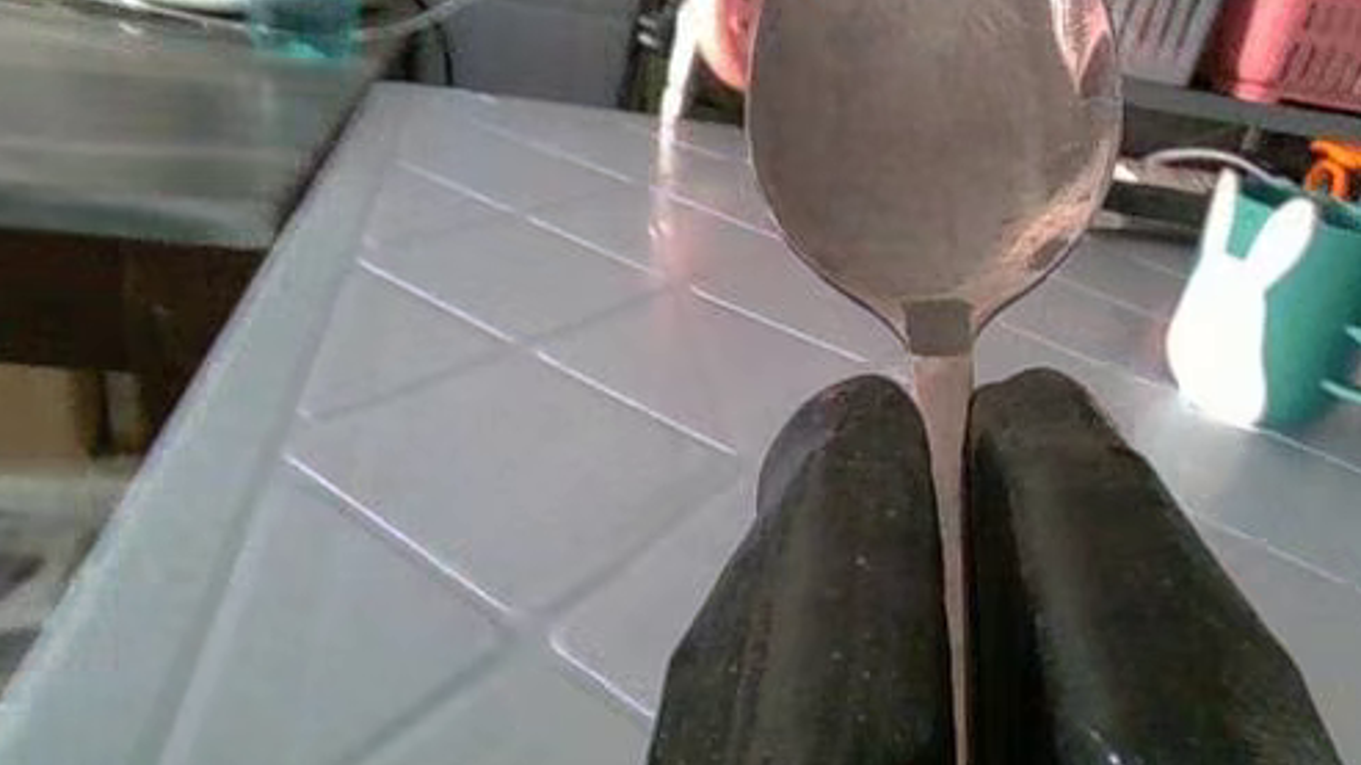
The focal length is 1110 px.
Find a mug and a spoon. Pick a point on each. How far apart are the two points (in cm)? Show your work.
Mug: at (1296, 272), depth ~ 43.9 cm
Spoon: at (931, 106), depth ~ 11.9 cm
Difference in the image plane ~ 17.5 cm
Depth difference = 43.9 - 11.9 = 32.0 cm
Total distance = sqrt(difference in the image plane**2 + depth difference**2) = sqrt(17.5**2 + 32.0**2) = 36.5 cm
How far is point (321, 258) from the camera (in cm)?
45.5
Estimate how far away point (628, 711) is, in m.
0.238
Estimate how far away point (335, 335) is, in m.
0.387
